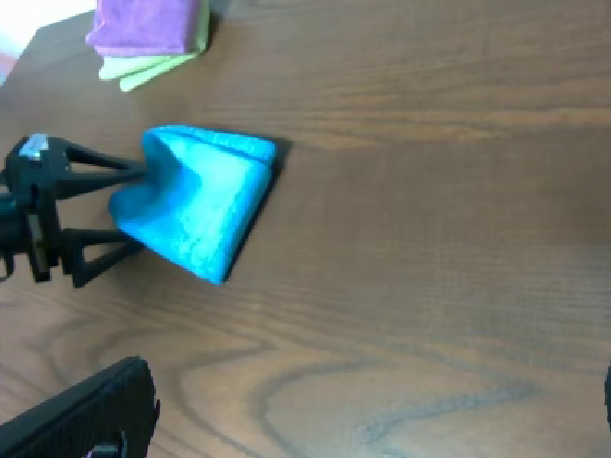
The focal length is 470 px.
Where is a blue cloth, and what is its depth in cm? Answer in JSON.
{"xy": [188, 210], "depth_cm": 43.7}
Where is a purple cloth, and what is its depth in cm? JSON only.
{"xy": [146, 18], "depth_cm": 58.1}
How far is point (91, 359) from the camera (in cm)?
44.8
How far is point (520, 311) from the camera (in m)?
0.294
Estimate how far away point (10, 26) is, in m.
1.034
